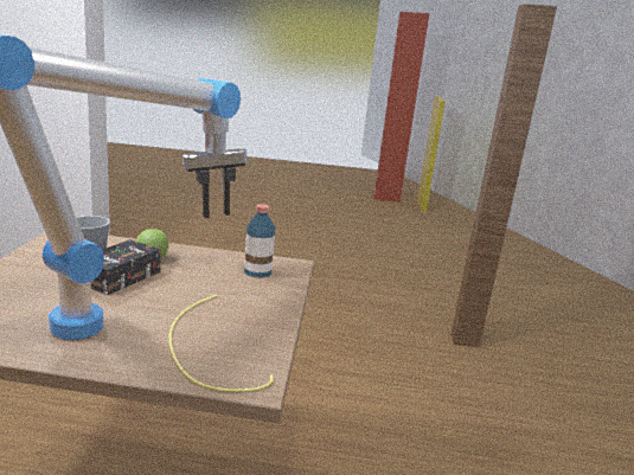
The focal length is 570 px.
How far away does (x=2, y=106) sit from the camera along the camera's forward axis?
2.674 ft

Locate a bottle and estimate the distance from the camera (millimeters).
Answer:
(260, 244), 1338 millimeters

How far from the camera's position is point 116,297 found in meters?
1.190

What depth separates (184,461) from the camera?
5.295 ft

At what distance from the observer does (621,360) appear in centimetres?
249.1

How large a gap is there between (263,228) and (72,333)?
496 millimetres

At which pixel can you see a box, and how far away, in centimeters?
(126, 265), 122.5 centimeters

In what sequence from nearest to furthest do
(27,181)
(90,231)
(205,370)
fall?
(27,181), (205,370), (90,231)

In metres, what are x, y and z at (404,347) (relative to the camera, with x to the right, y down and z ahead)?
(0.356, 0.455, 2.388)

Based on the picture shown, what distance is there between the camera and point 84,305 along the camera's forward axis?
3.353 feet

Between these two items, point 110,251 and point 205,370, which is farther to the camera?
point 110,251

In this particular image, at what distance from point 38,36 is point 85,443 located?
156.0 centimetres

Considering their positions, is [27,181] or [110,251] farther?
[110,251]

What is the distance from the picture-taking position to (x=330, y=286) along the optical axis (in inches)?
114.08

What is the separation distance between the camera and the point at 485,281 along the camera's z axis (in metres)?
2.357

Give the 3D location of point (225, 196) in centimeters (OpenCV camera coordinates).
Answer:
(-21.1, -9.5, 130.0)

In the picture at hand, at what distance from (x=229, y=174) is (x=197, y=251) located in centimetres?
30.1

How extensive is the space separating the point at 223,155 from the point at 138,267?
12.45 inches

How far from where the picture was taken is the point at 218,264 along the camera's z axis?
4.654 ft
